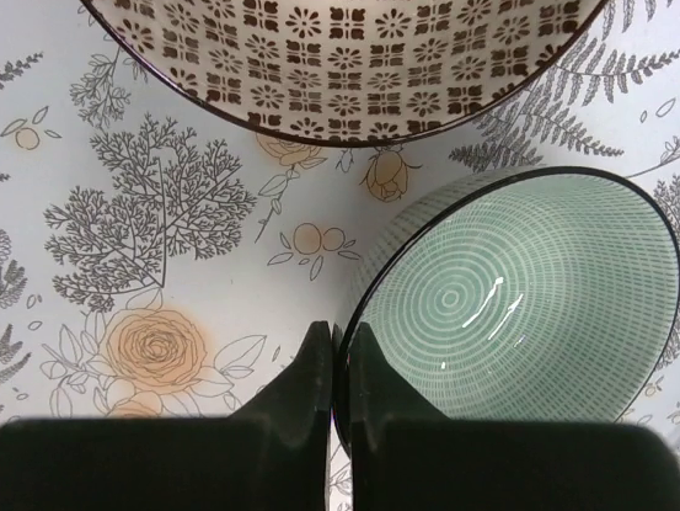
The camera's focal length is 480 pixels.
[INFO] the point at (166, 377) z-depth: 203 mm
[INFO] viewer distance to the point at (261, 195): 181 mm
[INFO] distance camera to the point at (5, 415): 200 mm
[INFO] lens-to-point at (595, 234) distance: 154 mm
